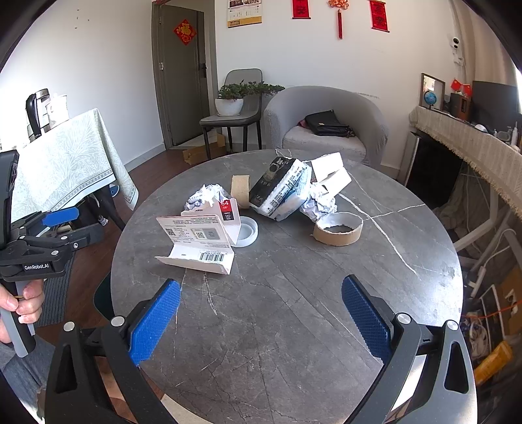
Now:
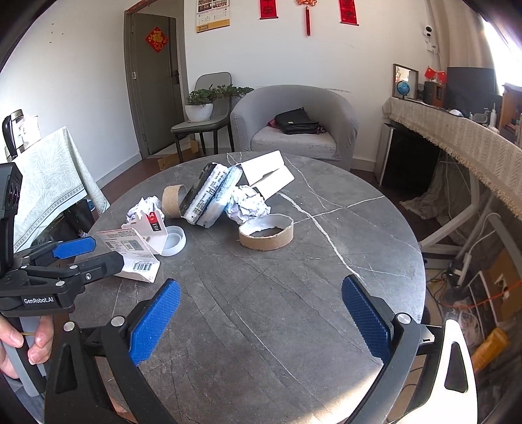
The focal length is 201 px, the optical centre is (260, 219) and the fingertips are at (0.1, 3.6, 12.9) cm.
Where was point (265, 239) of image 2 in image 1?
[342, 235]
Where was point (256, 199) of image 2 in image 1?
[329, 196]
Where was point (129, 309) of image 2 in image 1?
[199, 303]
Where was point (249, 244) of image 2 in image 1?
[324, 239]
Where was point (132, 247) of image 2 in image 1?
[205, 236]
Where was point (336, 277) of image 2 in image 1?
[399, 273]
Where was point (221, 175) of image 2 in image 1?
[299, 170]
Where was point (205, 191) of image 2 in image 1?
[283, 184]
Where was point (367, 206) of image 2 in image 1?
[412, 212]
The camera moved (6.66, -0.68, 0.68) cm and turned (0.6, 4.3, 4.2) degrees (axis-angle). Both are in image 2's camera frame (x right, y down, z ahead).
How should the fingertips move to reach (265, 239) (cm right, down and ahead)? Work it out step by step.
Same point in image 1: (342, 235)
Lens distortion: too large to triangulate
Depth ≈ 19.7 cm
Right of the camera = (x − centre x) × depth ÷ focal length = (265 − 260) × 19.7 ÷ 201 = 0.5 cm
Down from the camera = (y − centre y) × depth ÷ focal length = (239 − 219) × 19.7 ÷ 201 = 2.0 cm
From the fingertips = (right, down, depth) − fingertips = (0.5, 2.0, 19.7) − (0.1, 3.6, 12.9) = (0.4, -1.6, 6.8) cm
Is that point where the fingertips would close? no
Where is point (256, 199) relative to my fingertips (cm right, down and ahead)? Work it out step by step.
Same point in image 1: (329, 196)
Lens distortion: small
Without the rotation = (329, 196) rotated by (-0.6, -4.3, -4.2) degrees = (311, 194)
Shift in x = 311 − 256 = 55 px
Pixels from centre = 311 − 260 = 51 px
Depth = (focal length × move right − pixels from centre × move ahead) ÷ shift = (201 × 6.66 − 51 × 0.68) ÷ 55 = (1338.66 − 34.68) ÷ 55 = 1303.98 ÷ 55 = 23.7 cm
Right of the camera = (x − centre x) × depth ÷ focal length = (256 − 260) × 23.7 ÷ 201 = -0.5 cm
Down from the camera = (y − centre y) × depth ÷ focal length = (199 − 219) × 23.7 ÷ 201 = -2.4 cm
From the fingertips = (right, down, depth) − fingertips = (-0.5, -2.4, 23.7) − (0.1, 3.6, 12.9) = (-0.6, -6.0, 10.8) cm
Is that point where the fingertips would close? no
